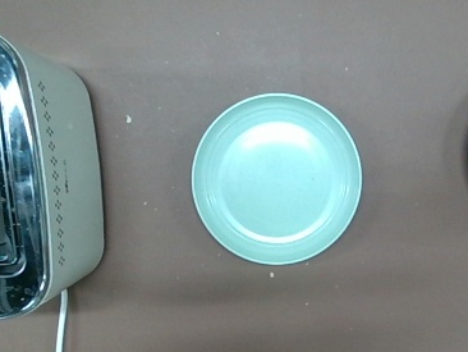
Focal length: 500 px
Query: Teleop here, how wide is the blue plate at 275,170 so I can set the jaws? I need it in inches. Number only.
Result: 7.8
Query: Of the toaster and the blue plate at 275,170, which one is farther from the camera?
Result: blue plate
